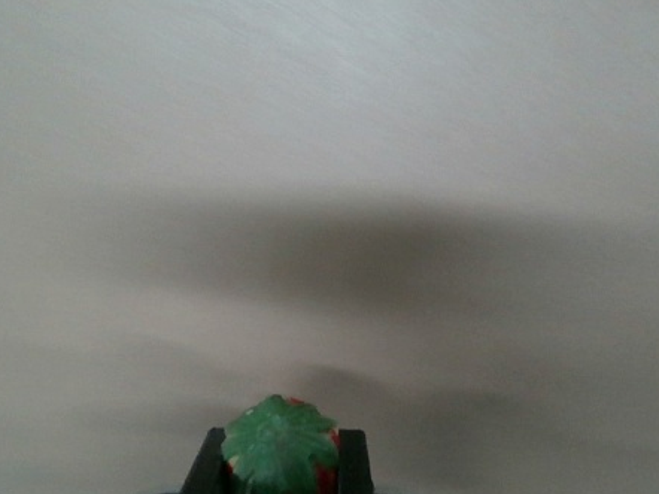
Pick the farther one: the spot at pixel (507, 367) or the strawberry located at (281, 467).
the spot at pixel (507, 367)

